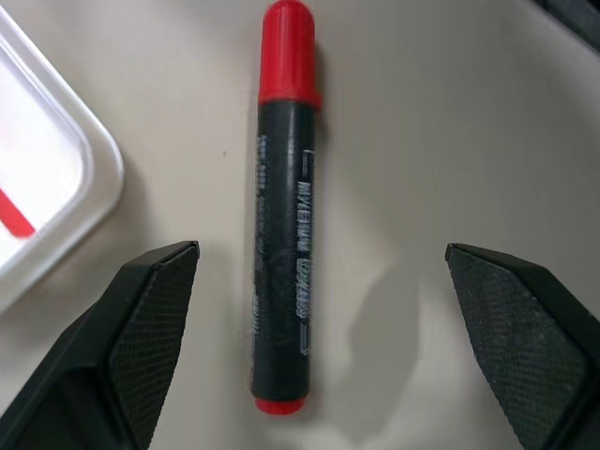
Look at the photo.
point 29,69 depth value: 112 millimetres
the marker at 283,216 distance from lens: 106 millimetres
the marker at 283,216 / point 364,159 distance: 34 millimetres
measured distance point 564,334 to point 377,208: 66 millimetres
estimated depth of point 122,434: 62 millimetres
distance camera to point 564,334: 60 millimetres
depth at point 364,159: 120 millimetres
